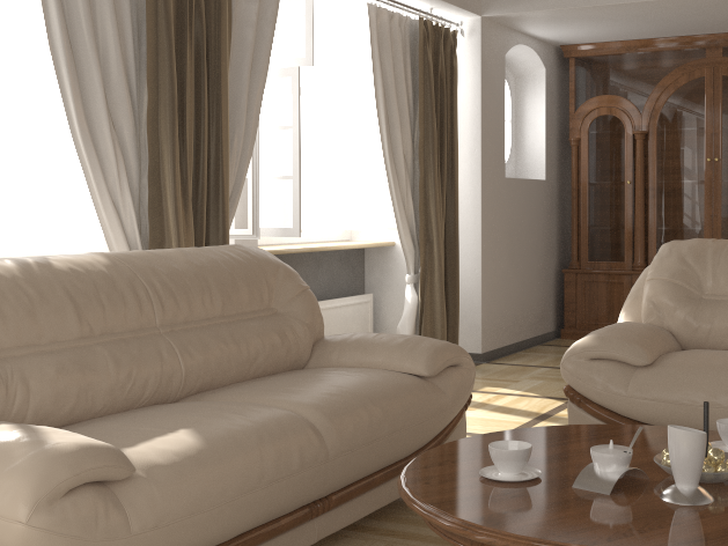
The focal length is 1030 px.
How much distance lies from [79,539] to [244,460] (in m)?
0.57

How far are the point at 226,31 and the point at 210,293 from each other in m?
1.57

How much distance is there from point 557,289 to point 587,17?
2298 millimetres

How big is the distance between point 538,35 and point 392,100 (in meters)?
1.91

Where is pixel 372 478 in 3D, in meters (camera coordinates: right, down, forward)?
(0.03, 0.63, 3.21)

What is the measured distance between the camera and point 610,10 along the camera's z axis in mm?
6461

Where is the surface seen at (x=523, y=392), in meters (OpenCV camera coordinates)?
(0.89, 0.67, 5.72)

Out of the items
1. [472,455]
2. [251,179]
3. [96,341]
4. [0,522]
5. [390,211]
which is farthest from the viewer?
[390,211]

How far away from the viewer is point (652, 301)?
4255 mm

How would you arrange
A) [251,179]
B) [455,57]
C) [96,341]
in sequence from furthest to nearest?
[455,57]
[251,179]
[96,341]

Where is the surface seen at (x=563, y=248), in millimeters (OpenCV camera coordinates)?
(1605, -200, 8186)

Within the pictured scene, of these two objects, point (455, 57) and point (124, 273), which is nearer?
point (124, 273)

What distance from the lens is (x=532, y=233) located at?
7.60 m

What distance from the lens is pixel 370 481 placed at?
3.19m

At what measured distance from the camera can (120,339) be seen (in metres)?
3.08

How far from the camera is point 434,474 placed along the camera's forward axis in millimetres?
2494

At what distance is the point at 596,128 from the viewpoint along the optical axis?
7.80 meters

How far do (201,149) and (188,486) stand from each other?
2309 millimetres

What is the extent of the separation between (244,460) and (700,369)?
6.04 feet

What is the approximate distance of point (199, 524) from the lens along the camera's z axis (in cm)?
245

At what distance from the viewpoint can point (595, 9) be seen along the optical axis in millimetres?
6429

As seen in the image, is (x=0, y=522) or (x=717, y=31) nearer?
(x=0, y=522)

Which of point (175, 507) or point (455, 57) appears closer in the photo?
point (175, 507)
